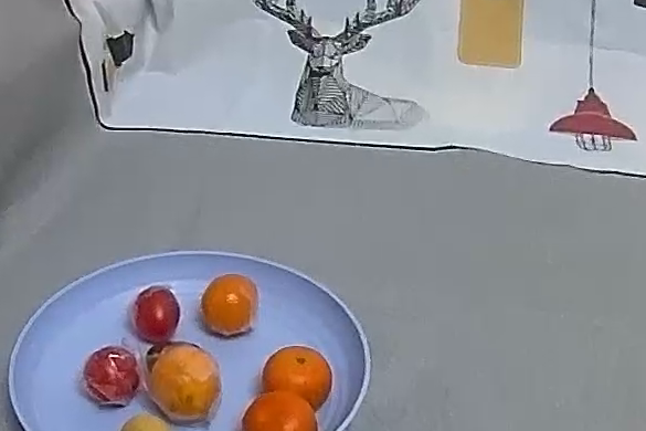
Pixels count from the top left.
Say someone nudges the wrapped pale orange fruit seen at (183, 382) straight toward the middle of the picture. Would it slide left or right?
right
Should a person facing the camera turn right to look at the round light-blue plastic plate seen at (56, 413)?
yes
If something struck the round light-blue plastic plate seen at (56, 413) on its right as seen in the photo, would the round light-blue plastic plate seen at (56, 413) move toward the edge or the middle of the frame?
the edge
